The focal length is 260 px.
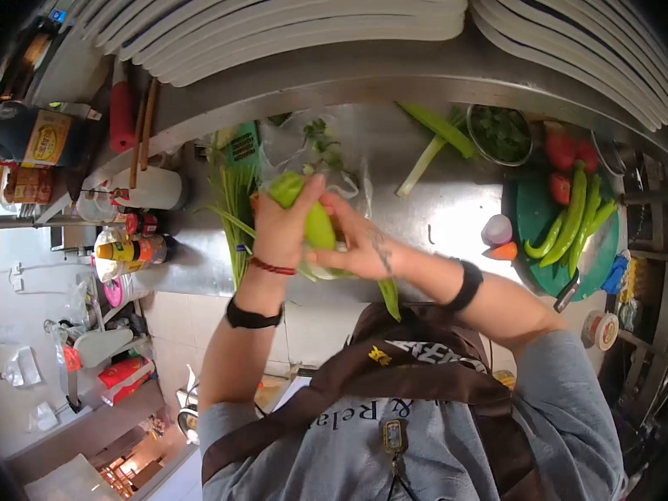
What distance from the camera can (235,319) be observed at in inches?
11.16

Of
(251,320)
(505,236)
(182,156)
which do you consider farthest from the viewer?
(182,156)

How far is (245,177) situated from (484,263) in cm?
62.5

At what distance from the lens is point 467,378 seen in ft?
0.752

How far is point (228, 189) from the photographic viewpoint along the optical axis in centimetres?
60.9

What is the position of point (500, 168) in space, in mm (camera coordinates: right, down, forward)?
(408, -205, 510)

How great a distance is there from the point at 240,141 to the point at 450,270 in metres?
0.617

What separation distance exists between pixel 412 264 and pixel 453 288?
2.25 inches

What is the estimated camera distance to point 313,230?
31.9cm

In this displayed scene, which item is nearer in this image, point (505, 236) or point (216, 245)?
point (505, 236)

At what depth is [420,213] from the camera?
1.823 feet

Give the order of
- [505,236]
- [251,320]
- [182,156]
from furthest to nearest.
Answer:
[182,156]
[505,236]
[251,320]

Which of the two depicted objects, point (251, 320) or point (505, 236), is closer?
point (251, 320)

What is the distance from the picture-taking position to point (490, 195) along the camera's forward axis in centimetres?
52.2

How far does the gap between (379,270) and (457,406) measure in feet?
0.575

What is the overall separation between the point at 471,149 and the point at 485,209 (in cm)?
14.6

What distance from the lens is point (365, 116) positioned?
515mm

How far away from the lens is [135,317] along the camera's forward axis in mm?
1745

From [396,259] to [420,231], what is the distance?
0.298m

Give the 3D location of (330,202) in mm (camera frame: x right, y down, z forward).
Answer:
(-4, -61, 328)

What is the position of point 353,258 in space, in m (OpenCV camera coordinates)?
(0.023, 0.009, 0.299)

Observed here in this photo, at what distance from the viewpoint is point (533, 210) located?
451 millimetres
